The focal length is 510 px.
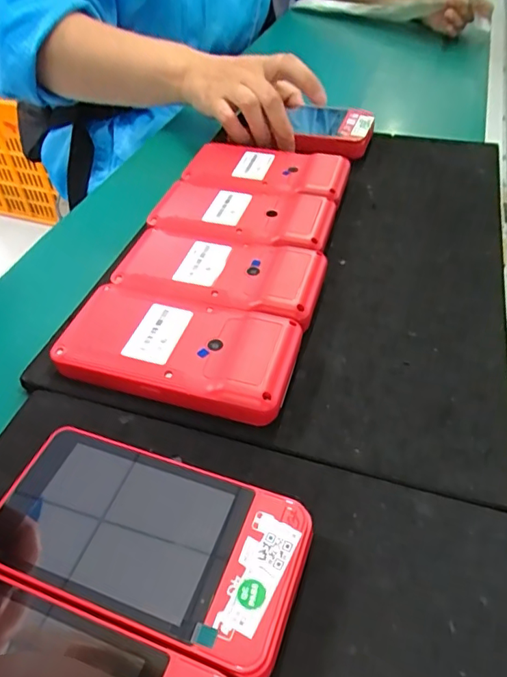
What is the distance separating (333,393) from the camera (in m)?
0.26

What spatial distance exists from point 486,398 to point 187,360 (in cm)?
15.0

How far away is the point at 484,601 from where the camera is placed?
190 millimetres

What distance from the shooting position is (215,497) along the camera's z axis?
0.20m

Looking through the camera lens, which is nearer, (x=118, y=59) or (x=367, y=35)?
(x=118, y=59)

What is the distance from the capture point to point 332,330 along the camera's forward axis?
293 millimetres

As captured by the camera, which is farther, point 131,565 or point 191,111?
point 191,111

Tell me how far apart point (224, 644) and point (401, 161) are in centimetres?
37.0

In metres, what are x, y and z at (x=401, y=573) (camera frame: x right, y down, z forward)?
(0.058, 0.092, 0.199)

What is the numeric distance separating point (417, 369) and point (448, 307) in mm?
58

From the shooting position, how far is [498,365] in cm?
27.4

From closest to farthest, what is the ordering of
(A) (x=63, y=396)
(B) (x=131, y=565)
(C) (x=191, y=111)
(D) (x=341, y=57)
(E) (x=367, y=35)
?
(B) (x=131, y=565)
(A) (x=63, y=396)
(C) (x=191, y=111)
(E) (x=367, y=35)
(D) (x=341, y=57)

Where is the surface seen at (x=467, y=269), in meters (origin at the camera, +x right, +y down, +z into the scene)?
(0.139, -0.045, 0.331)

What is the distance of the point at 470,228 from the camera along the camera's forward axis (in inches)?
13.91

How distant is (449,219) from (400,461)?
205mm

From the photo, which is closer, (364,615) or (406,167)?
(364,615)

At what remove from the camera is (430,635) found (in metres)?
0.18

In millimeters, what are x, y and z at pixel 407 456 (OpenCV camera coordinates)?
(71, 54, 234)

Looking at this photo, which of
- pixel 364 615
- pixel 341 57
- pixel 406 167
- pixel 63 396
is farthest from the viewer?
pixel 341 57

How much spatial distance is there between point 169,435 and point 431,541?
12.4 cm

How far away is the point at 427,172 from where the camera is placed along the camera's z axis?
1.284 ft

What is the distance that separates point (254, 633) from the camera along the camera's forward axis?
166 millimetres

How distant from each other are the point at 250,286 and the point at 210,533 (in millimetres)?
139
